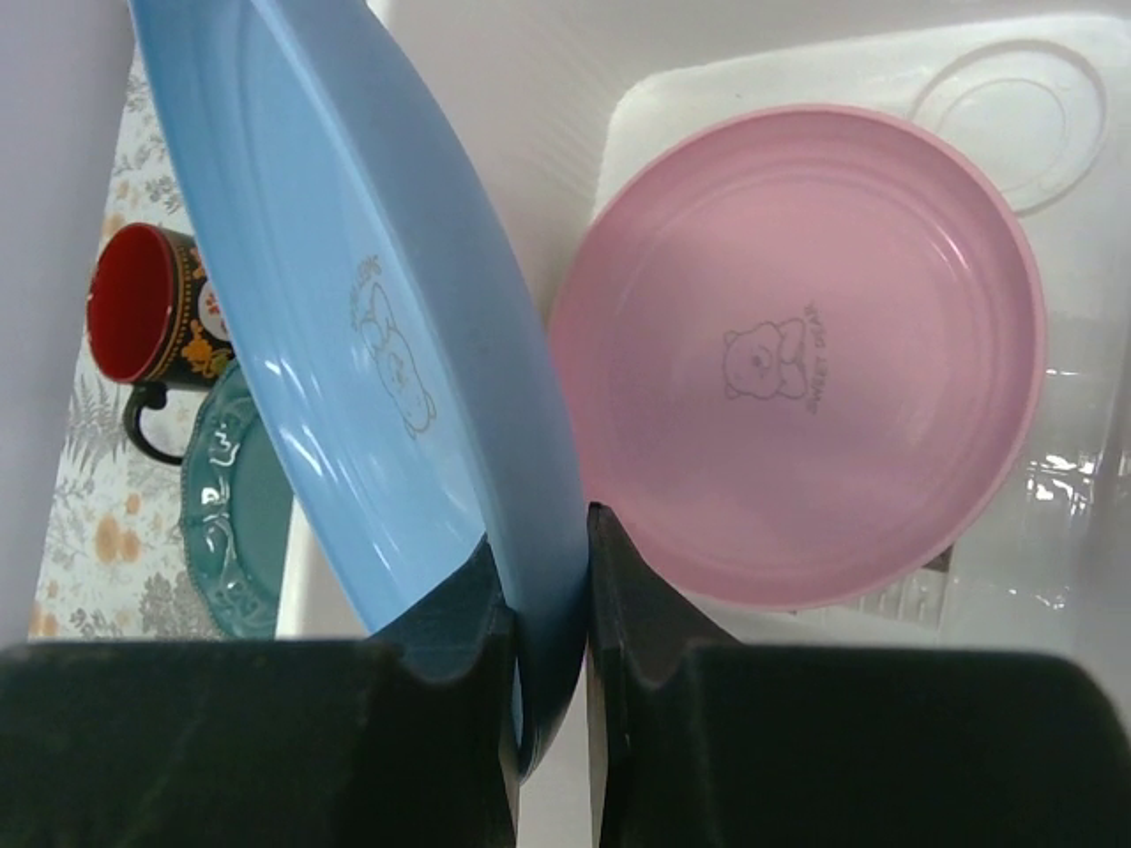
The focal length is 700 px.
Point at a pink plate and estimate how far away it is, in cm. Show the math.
Location: (799, 322)
Edges: (747, 117), (863, 592)
Span in pixels = √((863 - 747)² + (592 - 117)²) = 489 px
True span ≈ 19.0 cm
Depth = focal length × true span / span in pixels = 700 × 19.0 / 489 = 27.2 cm
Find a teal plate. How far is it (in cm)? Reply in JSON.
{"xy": [234, 481], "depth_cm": 45.7}
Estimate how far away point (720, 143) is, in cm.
29.0
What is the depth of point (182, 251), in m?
0.426
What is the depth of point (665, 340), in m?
0.311
